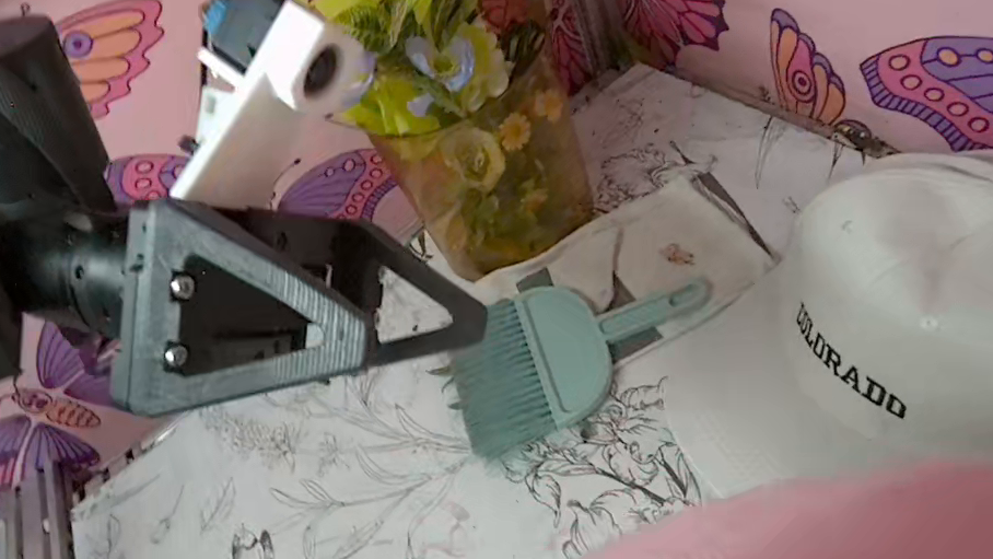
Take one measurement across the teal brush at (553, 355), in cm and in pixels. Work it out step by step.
True span: about 19.5 cm
Opposite edges: (459, 396), (708, 289)
Apparent span = sqrt((708 - 459)^2 + (396 - 289)^2) = 271 px
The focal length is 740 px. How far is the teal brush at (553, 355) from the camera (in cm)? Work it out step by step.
Distance from the camera = focal length * true span / apparent span = 740 * 19.5 / 271 = 53.2 cm
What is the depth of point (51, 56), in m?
0.273
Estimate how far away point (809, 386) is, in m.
0.427
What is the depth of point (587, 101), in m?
0.753
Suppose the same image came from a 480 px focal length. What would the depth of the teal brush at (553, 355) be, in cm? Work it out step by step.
Distance from the camera = focal length * true span / apparent span = 480 * 19.5 / 271 = 34.5 cm
